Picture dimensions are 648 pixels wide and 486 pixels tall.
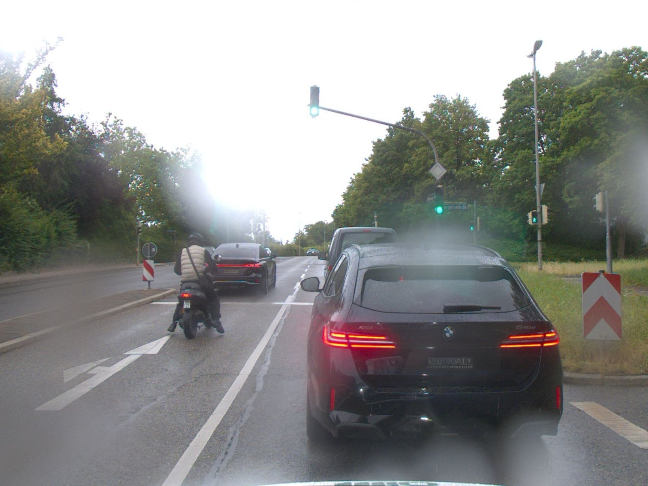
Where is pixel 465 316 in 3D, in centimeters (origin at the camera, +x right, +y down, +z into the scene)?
(93, 46, 424)

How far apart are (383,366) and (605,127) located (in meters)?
41.5

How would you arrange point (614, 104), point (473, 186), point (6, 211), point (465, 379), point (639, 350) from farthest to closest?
1. point (473, 186)
2. point (614, 104)
3. point (6, 211)
4. point (639, 350)
5. point (465, 379)

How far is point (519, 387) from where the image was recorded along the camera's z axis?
420cm

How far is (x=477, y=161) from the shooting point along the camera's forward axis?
56777mm

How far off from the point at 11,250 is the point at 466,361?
100.0 feet

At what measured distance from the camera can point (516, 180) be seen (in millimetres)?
47530

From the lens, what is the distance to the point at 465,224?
163ft

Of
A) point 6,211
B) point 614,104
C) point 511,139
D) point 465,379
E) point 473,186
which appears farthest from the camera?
point 473,186

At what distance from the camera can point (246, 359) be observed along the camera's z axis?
28.7 ft

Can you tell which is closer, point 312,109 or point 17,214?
point 312,109

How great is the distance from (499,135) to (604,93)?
1258 cm

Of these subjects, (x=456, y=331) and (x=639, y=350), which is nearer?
(x=456, y=331)

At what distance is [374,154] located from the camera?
71.6 meters

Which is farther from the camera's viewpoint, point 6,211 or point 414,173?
point 414,173

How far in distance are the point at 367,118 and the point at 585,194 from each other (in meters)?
28.6

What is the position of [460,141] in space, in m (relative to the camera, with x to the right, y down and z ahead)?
(12.77, -9.07, 60.56)

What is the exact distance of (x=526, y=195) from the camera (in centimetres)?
4734

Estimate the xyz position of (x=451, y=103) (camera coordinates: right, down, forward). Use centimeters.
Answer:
(1231, -1286, 6242)

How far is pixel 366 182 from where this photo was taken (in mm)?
73436

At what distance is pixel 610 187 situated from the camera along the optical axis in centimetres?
2090

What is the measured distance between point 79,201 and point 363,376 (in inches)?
1499

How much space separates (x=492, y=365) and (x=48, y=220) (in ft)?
112
